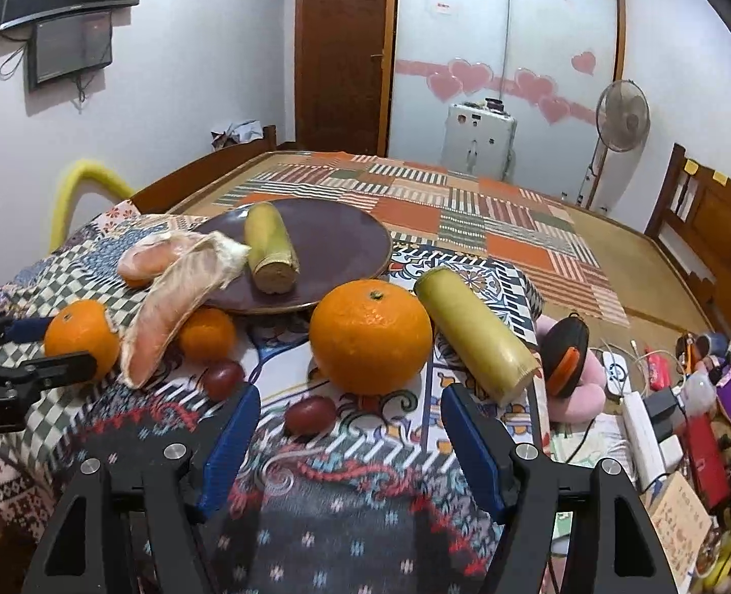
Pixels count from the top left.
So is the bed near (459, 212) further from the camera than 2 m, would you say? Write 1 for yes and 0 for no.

0

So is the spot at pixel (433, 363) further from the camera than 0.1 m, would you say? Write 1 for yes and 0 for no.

1

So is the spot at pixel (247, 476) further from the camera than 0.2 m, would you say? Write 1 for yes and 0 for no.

0

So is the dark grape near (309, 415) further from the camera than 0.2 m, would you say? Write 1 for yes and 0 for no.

0

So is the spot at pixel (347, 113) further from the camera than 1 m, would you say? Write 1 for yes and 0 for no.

1

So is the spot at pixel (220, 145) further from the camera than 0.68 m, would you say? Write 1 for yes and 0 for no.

1

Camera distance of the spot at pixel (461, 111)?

Roughly 1.408 m

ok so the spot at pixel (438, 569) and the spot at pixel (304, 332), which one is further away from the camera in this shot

The spot at pixel (304, 332)

